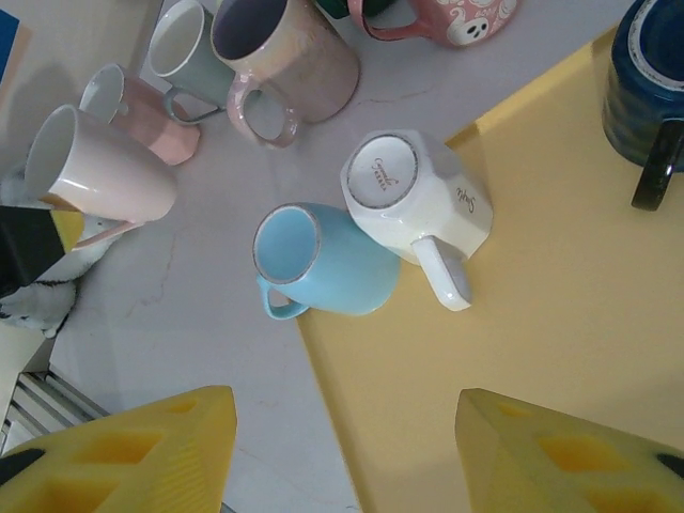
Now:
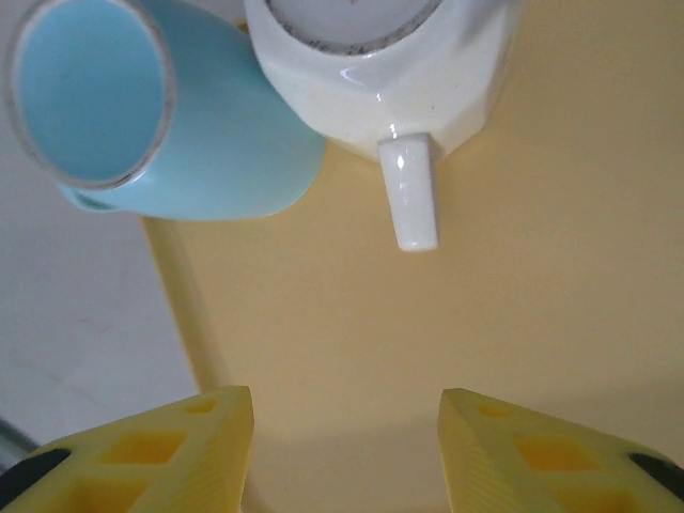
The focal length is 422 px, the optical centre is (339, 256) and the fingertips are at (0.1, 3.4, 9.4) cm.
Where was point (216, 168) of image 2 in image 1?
[339, 273]
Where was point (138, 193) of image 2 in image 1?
[303, 288]
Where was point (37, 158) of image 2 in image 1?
[262, 275]
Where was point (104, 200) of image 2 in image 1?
[287, 292]
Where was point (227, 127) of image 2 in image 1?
[343, 252]
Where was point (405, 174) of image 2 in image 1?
[428, 257]
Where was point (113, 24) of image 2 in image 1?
[296, 216]
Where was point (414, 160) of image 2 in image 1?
[430, 249]
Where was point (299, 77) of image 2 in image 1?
[367, 220]
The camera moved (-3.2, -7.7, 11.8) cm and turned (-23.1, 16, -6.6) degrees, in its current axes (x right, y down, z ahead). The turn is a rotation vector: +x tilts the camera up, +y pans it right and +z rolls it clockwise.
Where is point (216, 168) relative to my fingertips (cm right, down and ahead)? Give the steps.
Match in image 1: (339, 273)
Lens distortion: small
Without the rotation = (339, 273) rotated by (23.1, -16, 6.6) degrees = (221, 84)
Parallax in y = 84 - 168 = -84 px
Pixels from centre = 84 - 256 = -172 px
Depth = (focal length * move down - pixels from centre * move ahead) / parallax = (422 * (-7.7) - (-172) * 11.8) / (-84) = (-3249.4 - (-2029.6)) / (-84) = -1219.8 / (-84) = 14.5 cm
Right of the camera = (x - centre x) * depth / focal length = (216 - 339) * 14.5 / 422 = -4.2 cm
Down from the camera = (y - centre y) * depth / focal length = (168 - 256) * 14.5 / 422 = -3.0 cm
From the fingertips = (right, down, depth) - fingertips = (-4.2, -3.0, 14.5) - (0.1, 3.4, 9.4) = (-4.3, -6.4, 5.1) cm
Is that point where the fingertips would close? no
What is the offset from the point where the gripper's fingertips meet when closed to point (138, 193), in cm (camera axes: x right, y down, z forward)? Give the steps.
Match in image 1: (303, 288)
Lens distortion: small
Without the rotation = (303, 288) rotated by (23.1, -16, 6.6) degrees = (178, 95)
Parallax in y = 95 - 193 = -98 px
Pixels from centre = 95 - 256 = -161 px
Depth = (focal length * move down - pixels from centre * move ahead) / parallax = (422 * (-7.7) - (-161) * 11.8) / (-98) = (-3249.4 - (-1899.8)) / (-98) = -1349.6 / (-98) = 13.8 cm
Right of the camera = (x - centre x) * depth / focal length = (138 - 339) * 13.8 / 422 = -6.6 cm
Down from the camera = (y - centre y) * depth / focal length = (193 - 256) * 13.8 / 422 = -2.1 cm
From the fingertips = (right, down, depth) - fingertips = (-6.6, -2.1, 13.8) - (0.1, 3.4, 9.4) = (-6.7, -5.5, 4.4) cm
Is that point where the fingertips would close? no
